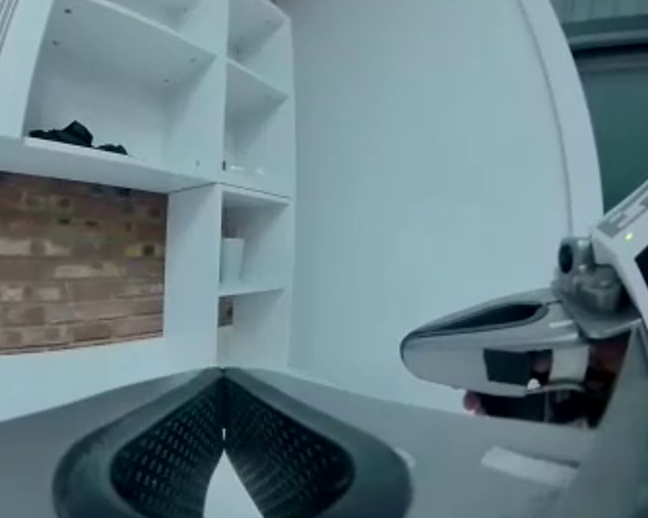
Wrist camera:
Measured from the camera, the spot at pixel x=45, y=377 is 45.9 centimetres away.
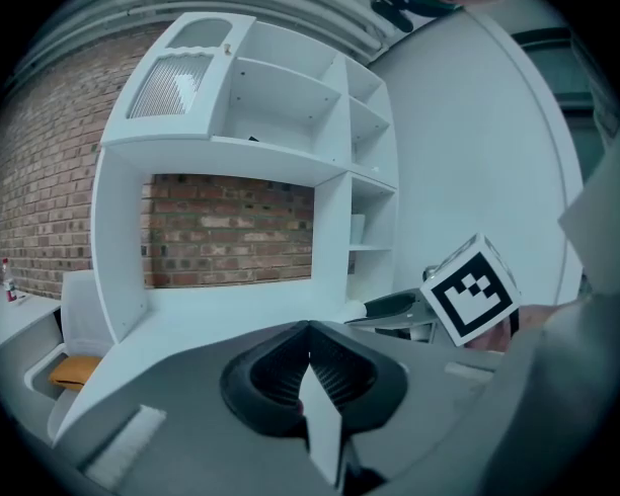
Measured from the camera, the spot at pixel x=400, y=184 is 86.8 centimetres away.
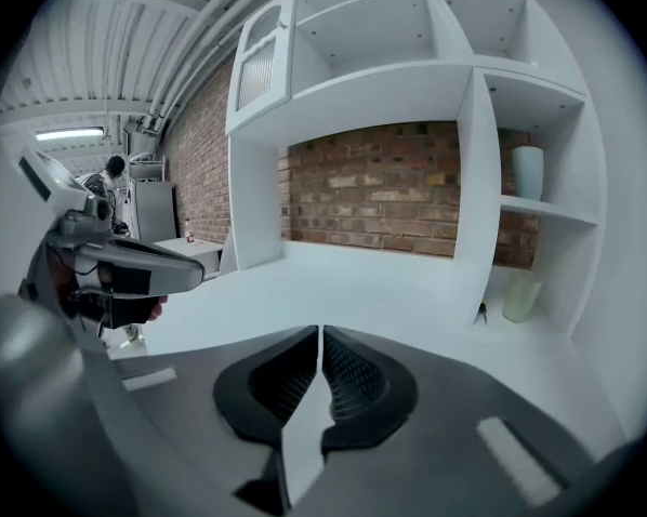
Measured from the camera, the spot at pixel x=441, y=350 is 22.2 centimetres away.
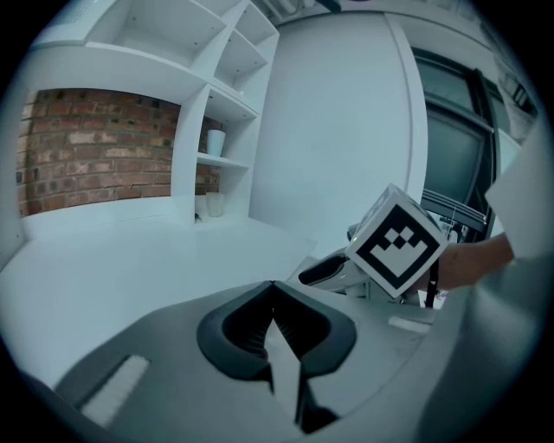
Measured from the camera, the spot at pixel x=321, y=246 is 79.1 centimetres away.
